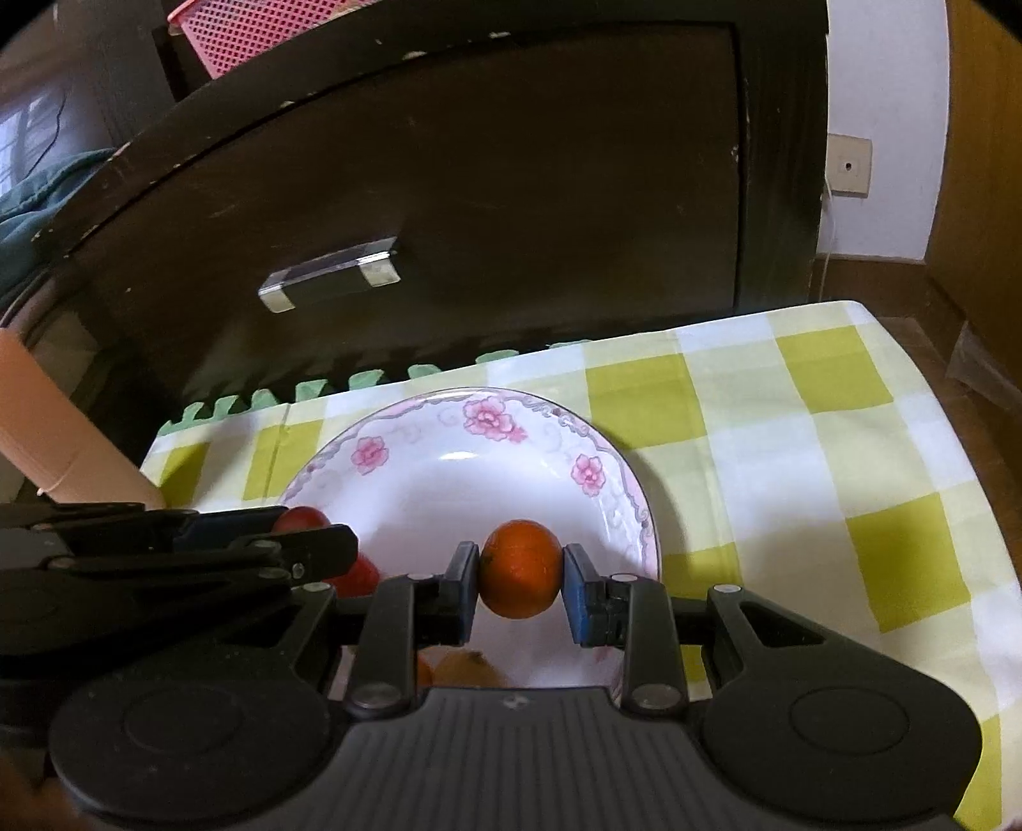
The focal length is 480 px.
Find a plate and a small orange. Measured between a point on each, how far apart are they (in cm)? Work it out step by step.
Plate: at (427, 474), depth ≈ 23.6 cm
Small orange: at (519, 564), depth ≈ 12.9 cm
Gap in the image plane ≈ 4.8 cm
Depth gap = 23.6 - 12.9 = 10.7 cm
Distance = sqrt(gap in the image plane^2 + depth gap^2) = sqrt(4.8^2 + 10.7^2) = 11.7 cm
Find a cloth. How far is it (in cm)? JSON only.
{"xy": [800, 465], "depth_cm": 19.5}
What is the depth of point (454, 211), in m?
0.221
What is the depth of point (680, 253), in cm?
22.8
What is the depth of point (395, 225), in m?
0.228
